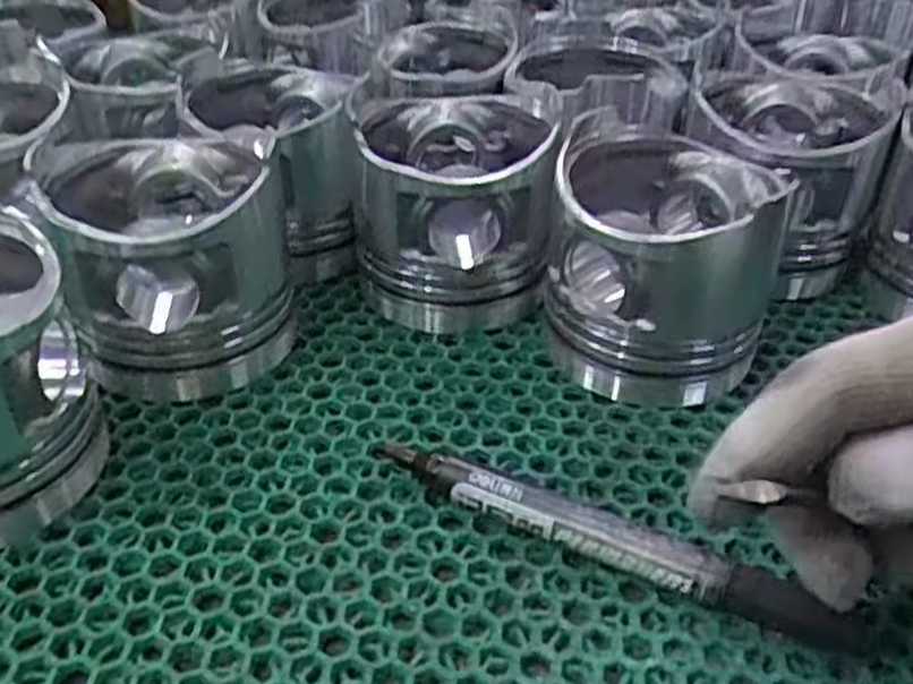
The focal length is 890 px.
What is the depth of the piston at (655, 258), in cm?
36.0
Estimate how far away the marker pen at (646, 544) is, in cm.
28.8
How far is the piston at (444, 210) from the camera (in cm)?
40.5
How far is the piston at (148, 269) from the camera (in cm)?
35.9
